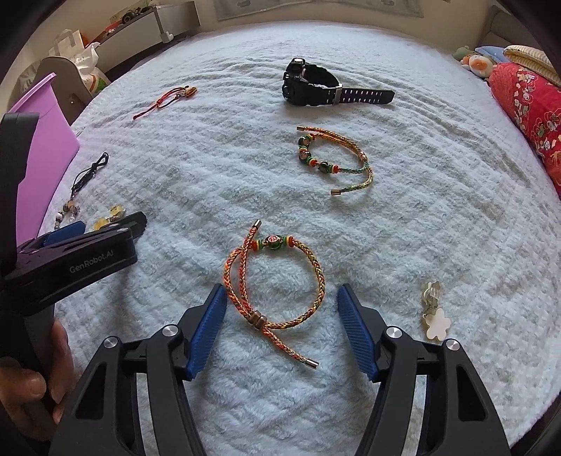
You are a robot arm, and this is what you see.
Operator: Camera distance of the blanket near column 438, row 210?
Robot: roughly 13.0 centimetres
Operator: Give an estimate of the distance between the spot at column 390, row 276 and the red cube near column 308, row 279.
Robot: not in frame
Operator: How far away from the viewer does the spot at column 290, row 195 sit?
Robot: roughly 14.3 centimetres
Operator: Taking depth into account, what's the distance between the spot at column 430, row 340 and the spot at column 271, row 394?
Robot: roughly 9.4 centimetres
